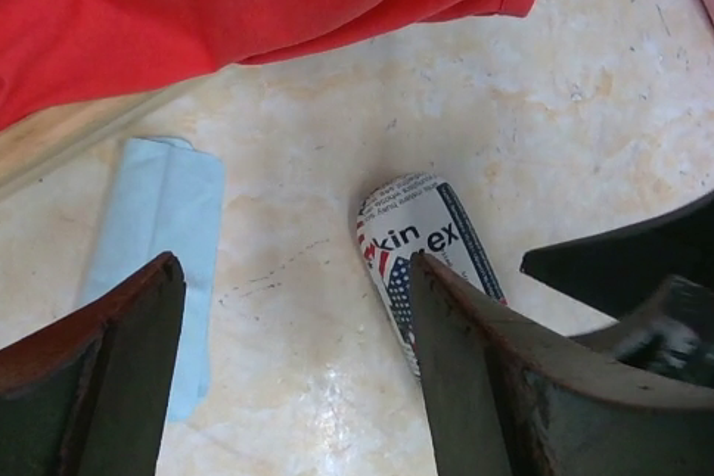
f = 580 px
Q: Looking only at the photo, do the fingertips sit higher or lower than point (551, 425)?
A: In the photo, the fingertips appear higher than point (551, 425).
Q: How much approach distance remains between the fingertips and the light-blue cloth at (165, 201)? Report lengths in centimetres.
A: 10.1 cm from the fingertips.
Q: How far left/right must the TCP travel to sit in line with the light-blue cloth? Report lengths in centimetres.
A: It's 6.6 cm to the left.
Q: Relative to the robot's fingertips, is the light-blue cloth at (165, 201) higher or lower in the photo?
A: The light-blue cloth at (165, 201) is higher in the photo.
